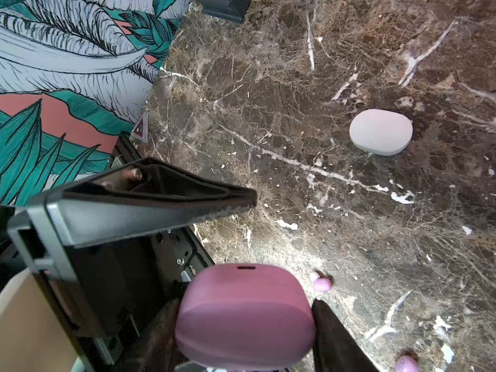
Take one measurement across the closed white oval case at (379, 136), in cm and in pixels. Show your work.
True size: about 4.5 cm
Edge pixels: (377, 154), (384, 110)
Apparent size = sqrt((384 - 377)^2 + (154 - 110)^2) = 45 px
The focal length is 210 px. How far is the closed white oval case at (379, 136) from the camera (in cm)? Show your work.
Depth = focal length * true size / apparent size = 210 * 4.5 / 45 = 21.0 cm
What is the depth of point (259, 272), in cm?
9.2
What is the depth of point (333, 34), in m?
0.286
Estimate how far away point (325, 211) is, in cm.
27.2
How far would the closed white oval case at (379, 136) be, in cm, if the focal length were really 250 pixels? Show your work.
Depth = focal length * true size / apparent size = 250 * 4.5 / 45 = 25.0 cm
